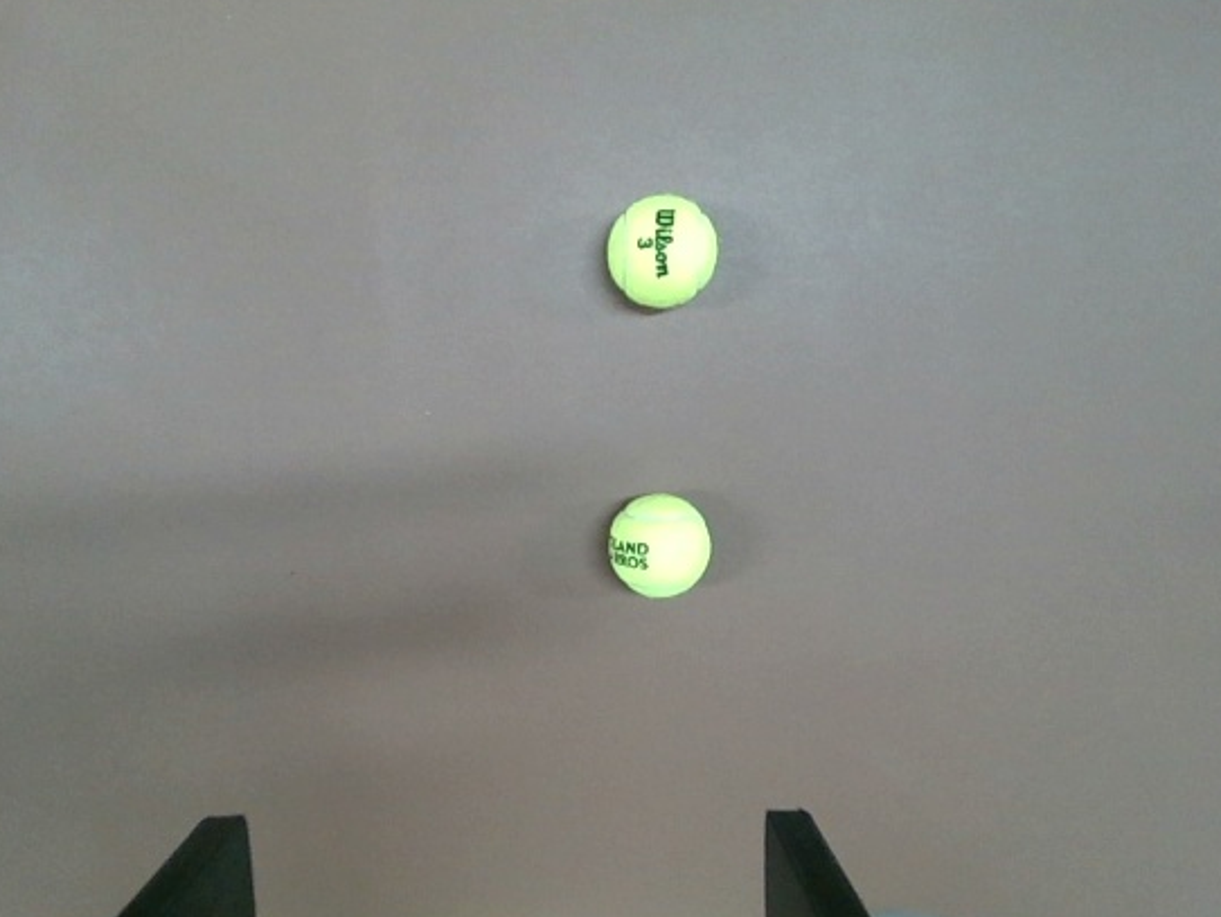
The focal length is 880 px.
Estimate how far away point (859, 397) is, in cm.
59.2
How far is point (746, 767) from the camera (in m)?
0.653
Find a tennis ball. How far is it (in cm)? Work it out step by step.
Location: (663, 237)
Endpoints: (620, 287), (703, 215)
Span in pixels = sqrt((703 - 620)^2 + (287 - 215)^2) = 110 px
Physical span: about 6.5 cm
Distance = focal length * physical span / span in pixels = 880 * 6.5 / 110 = 52.0 cm
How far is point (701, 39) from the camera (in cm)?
54.4
